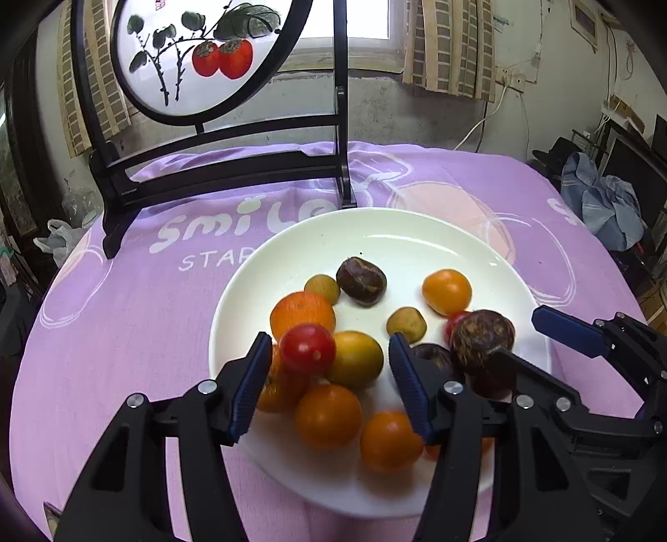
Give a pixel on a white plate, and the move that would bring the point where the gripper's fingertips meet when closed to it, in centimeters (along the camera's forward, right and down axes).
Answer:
(399,233), offset (11.6, 7.0, -7.6)

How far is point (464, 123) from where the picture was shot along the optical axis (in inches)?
30.97

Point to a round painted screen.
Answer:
(195, 54)

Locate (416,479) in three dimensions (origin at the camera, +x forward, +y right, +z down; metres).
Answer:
(0.110, 0.052, 0.122)

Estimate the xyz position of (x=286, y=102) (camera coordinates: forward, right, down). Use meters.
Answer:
(0.735, -0.150, -0.594)

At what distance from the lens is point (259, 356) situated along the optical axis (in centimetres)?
10.0

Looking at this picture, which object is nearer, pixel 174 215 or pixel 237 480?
pixel 237 480

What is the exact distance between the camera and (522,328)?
0.538 feet

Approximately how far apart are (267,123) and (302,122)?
4.0 cm

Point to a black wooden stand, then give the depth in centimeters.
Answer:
(225, 175), 29.6 centimeters

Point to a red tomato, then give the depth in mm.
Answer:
(307, 348), 119 mm

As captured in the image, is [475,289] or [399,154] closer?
[475,289]

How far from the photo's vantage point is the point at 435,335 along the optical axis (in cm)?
18.4

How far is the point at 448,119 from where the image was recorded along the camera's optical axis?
78.6cm

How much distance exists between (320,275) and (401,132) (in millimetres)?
885

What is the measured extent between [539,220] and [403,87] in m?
0.725

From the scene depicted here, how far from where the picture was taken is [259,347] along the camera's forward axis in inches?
4.13

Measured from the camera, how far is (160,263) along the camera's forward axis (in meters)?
0.243

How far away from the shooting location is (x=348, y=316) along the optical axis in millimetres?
200

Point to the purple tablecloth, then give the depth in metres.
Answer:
(124, 300), 0.211 metres

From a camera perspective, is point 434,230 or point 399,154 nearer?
point 434,230

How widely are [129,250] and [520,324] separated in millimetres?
447
